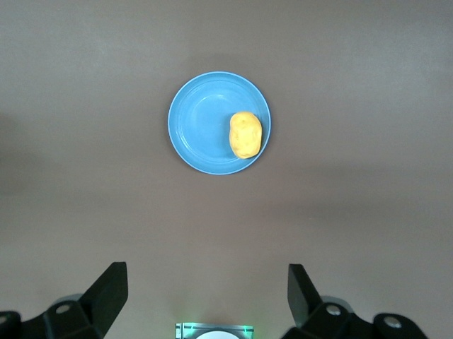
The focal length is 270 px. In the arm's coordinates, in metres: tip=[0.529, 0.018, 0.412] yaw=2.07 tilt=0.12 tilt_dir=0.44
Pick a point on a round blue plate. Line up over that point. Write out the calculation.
Round blue plate: pixel (205, 104)
Spot straight below the gripper: (222, 152)
Error right in the picture ≈ -0.032 m
Error up in the picture ≈ 0.098 m
Picture right, in the arm's axes = (cos(yaw), sin(yaw)) = (cos(2.07), sin(2.07)) = (-0.479, 0.878)
Picture up, in the arm's axes = (-sin(yaw), cos(yaw)) = (-0.878, -0.479)
Move = error right × picture right + error up × picture up = -0.032 × (-0.479, 0.878) + 0.098 × (-0.878, -0.479) = (-0.071, -0.075) m
Target = tip + move = (0.529, 0.018) + (-0.071, -0.075) = (0.458, -0.057) m
Length of the move = √((-0.071)² + (-0.075)²) = 0.103 m
Lined up already (within 0.02 m)? 0.103 ≥ 0.02, so no
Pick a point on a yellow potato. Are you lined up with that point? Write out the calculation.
Yellow potato: pixel (245, 131)
Spot straight below the gripper: (222, 152)
Error right in the picture ≈ 0.045 m
Error up in the picture ≈ 0.049 m
Picture right, in the arm's axes = (cos(yaw), sin(yaw)) = (cos(2.07), sin(2.07)) = (-0.479, 0.878)
Picture up, in the arm's axes = (-sin(yaw), cos(yaw)) = (-0.878, -0.479)
Move = error right × picture right + error up × picture up = 0.045 × (-0.479, 0.878) + 0.049 × (-0.878, -0.479) = (-0.065, 0.016) m
Target = tip + move = (0.529, 0.018) + (-0.065, 0.016) = (0.464, 0.034) m
Length of the move = √((-0.065)² + 0.016²) = 0.067 m
Lined up (within 0.02 m)? 0.067 ≥ 0.02, so no
